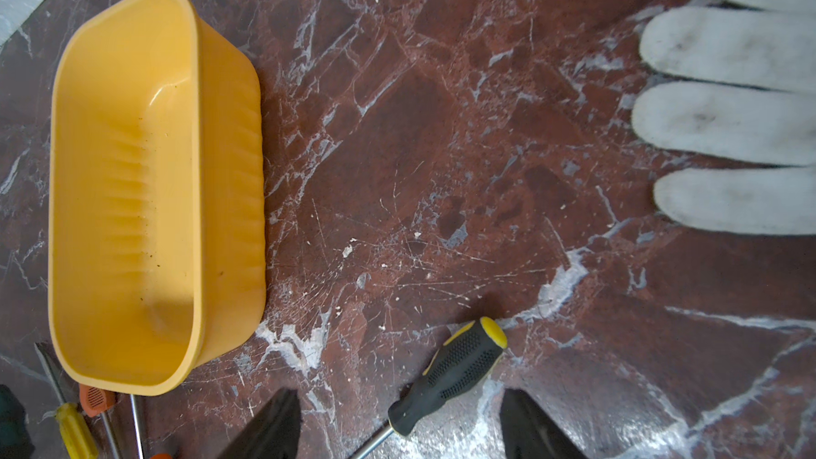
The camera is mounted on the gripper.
Toward the plain yellow handle at (75, 433), the screwdriver at (461, 363) must move in the image in this vertical direction: down.
toward the plain yellow handle at (75, 433), the camera-relative depth direction for the screwdriver at (461, 363): farther
The gripper backs away from the screwdriver at (461, 363) by moving to the left.
